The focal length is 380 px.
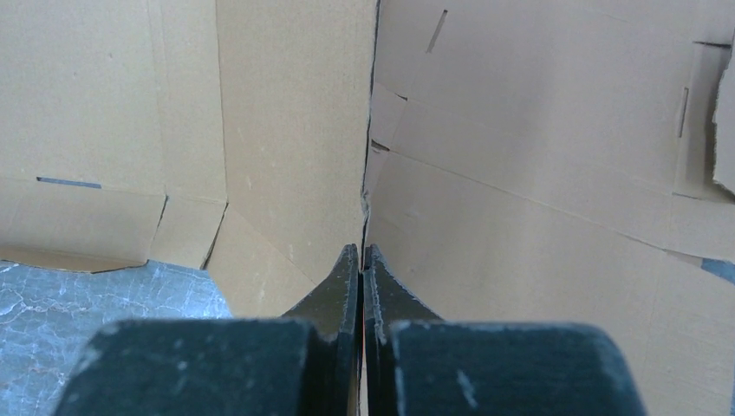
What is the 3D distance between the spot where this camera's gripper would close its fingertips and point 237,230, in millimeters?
190

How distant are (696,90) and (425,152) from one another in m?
0.283

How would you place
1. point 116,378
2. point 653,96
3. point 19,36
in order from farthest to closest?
point 653,96
point 19,36
point 116,378

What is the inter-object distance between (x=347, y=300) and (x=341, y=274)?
1.9 cm

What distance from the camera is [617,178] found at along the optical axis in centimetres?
33.7

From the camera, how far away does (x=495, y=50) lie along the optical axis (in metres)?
0.379

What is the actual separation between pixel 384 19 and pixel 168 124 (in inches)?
9.36

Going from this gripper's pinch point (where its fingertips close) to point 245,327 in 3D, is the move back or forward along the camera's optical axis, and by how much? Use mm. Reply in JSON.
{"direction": "back", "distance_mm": 116}

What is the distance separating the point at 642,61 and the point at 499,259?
264 millimetres

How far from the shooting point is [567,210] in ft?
1.073

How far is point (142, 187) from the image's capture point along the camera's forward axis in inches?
12.92

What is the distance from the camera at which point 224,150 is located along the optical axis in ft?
1.005

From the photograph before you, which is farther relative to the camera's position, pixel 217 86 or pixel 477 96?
pixel 477 96

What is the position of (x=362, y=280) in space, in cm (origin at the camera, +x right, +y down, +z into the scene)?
(-0.1, 2.0, 10.6)

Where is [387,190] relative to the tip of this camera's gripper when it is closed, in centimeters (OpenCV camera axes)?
(2.0, -3.3, 17.8)

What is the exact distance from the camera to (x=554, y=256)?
0.315 m

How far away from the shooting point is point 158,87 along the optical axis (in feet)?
0.979

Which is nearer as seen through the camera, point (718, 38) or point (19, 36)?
point (19, 36)

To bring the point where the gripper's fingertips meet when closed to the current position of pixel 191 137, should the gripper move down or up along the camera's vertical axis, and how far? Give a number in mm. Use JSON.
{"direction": "up", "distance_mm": 76}

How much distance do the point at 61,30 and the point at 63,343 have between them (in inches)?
9.59

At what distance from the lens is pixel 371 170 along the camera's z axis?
13.08 inches

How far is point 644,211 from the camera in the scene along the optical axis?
0.327 meters

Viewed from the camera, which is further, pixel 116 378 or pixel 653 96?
pixel 653 96

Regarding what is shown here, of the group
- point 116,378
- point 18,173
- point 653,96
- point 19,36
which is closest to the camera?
point 116,378

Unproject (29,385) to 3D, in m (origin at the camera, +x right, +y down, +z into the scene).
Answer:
(-0.256, 0.134, 0.285)

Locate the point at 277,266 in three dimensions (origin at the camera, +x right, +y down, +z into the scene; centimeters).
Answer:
(-6.4, 4.2, 27.3)

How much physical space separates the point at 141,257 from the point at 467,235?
277 mm
